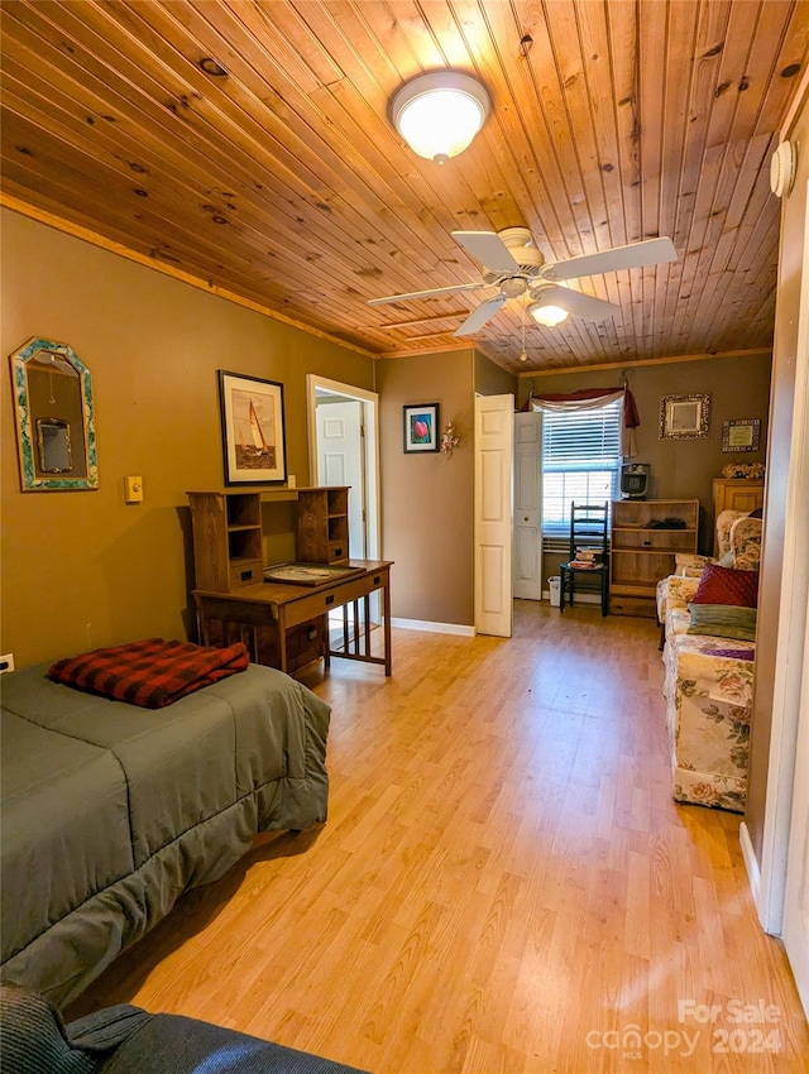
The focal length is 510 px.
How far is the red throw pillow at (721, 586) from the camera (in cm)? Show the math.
Edges: (698, 584), (758, 588)
Real size ≈ 33.2 cm
Size in pixels = sqrt((758 - 698)^2 + (588 - 584)^2) = 60 px
Depth = focal length * real size / size in pixels = 510 * 33.2 / 60 = 282.2 cm
